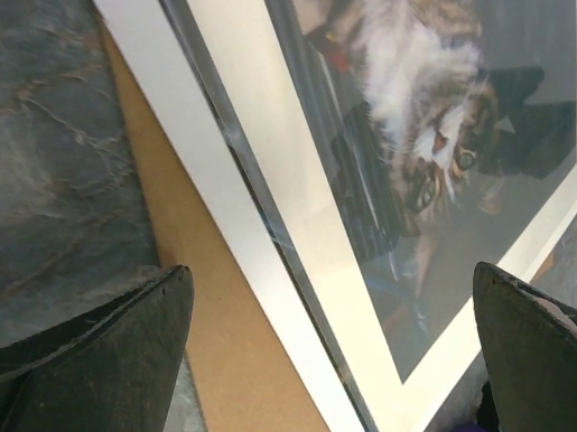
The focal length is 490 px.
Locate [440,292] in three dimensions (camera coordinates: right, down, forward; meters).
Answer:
(0.086, 0.043, 0.266)

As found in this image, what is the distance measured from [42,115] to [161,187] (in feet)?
0.120

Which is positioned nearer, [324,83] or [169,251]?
[169,251]

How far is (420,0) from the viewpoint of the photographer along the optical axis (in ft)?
0.656

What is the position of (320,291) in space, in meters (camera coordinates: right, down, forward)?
(0.014, 0.032, 0.203)

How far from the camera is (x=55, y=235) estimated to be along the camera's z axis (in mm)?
134

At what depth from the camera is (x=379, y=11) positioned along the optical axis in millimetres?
187

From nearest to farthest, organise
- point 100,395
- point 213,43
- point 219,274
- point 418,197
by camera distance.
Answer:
point 100,395, point 213,43, point 219,274, point 418,197

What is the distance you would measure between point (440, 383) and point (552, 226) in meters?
0.156

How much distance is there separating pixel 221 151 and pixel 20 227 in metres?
0.059

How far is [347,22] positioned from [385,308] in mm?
133

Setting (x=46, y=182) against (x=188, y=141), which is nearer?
(x=46, y=182)

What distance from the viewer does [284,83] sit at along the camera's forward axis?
0.167m

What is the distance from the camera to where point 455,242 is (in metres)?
0.264

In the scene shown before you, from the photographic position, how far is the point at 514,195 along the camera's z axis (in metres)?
0.299

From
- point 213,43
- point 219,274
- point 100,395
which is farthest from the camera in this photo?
point 219,274

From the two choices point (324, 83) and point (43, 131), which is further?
point (324, 83)

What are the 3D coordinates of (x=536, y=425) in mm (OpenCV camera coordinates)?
(52, 44, 97)

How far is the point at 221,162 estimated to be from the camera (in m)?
0.159

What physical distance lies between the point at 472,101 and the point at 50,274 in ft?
0.673

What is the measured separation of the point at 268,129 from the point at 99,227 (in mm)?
62

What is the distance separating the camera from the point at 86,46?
0.127 metres

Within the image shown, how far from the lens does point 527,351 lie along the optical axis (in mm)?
101
